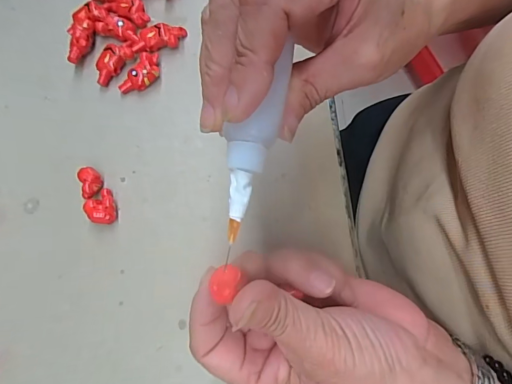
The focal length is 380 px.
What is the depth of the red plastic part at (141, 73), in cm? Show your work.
Edge pixels: (156, 52), (125, 94)
Physical size ≈ 3.9 cm
Apparent size = √((156 − 125)² + (94 − 52)²) = 52 px
Distance from the camera = focal length × physical size ÷ apparent size = 380 × 3.9 ÷ 52 = 28.5 cm
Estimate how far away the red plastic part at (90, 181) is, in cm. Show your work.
Edge pixels: (83, 166), (92, 197)
Physical size ≈ 2.2 cm
Apparent size = √((92 − 83)² + (197 − 166)²) = 32 px
Distance from the camera = focal length × physical size ÷ apparent size = 380 × 2.2 ÷ 32 = 26.1 cm
